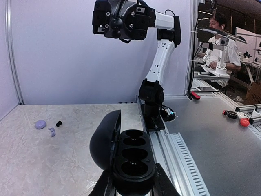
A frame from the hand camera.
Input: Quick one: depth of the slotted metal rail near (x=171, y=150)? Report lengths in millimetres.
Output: 410 mm
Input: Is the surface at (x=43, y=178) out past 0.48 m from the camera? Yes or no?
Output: no
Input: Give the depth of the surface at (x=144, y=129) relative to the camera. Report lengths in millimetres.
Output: 522 mm
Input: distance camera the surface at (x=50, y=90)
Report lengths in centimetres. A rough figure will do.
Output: 74 cm
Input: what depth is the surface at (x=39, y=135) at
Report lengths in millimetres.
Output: 461 mm
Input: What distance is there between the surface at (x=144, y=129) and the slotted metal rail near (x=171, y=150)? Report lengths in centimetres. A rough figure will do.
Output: 14 cm
